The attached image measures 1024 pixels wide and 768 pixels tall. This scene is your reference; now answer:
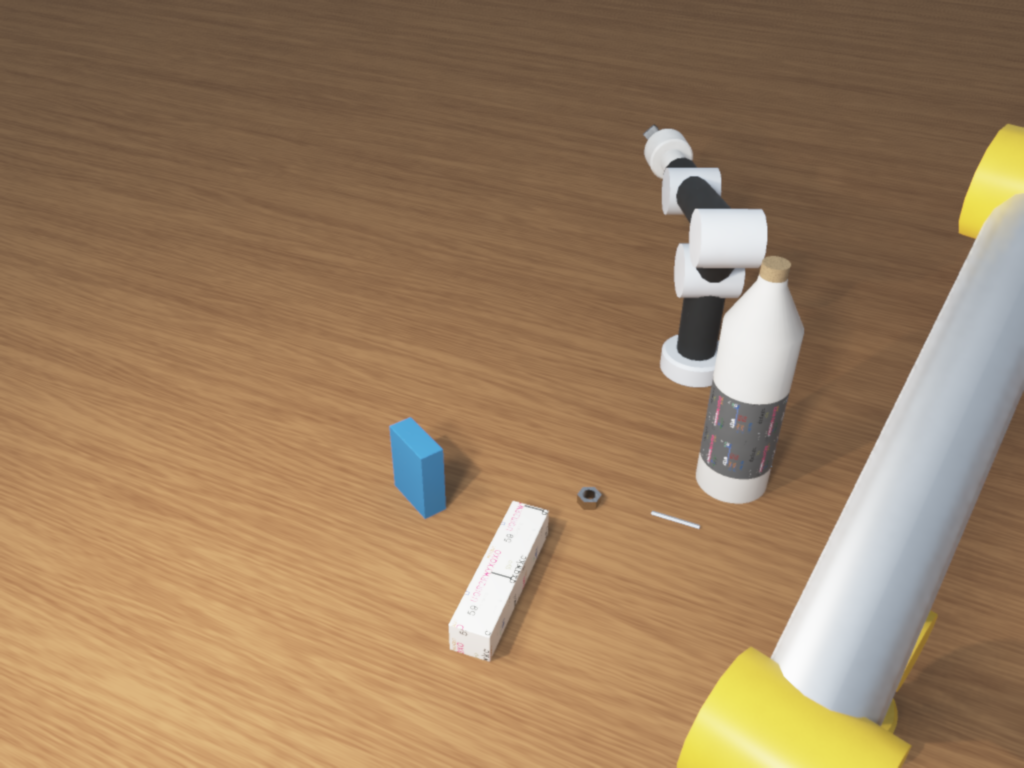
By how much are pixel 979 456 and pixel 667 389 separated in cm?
81.8

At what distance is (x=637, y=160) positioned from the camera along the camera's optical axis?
1946 mm

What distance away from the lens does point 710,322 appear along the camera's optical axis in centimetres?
126.0

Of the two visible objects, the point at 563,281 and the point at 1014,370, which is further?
the point at 563,281

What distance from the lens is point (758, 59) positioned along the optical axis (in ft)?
8.20

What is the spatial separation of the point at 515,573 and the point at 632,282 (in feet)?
2.32

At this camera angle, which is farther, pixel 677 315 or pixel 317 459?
pixel 677 315

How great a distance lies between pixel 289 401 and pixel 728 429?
601mm

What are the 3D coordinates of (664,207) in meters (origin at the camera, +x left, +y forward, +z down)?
(-0.245, 1.464, -0.283)

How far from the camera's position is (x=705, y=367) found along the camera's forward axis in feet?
4.22

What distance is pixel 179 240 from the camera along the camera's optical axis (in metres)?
1.64

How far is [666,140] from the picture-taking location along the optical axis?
1534 mm

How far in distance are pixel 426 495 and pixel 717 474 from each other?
13.84 inches

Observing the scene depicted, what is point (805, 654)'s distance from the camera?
1.446 feet

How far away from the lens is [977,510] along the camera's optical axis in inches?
43.82

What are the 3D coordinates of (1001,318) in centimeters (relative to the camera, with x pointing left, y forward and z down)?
(-27.7, 51.6, -3.7)

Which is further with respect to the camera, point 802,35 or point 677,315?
point 802,35
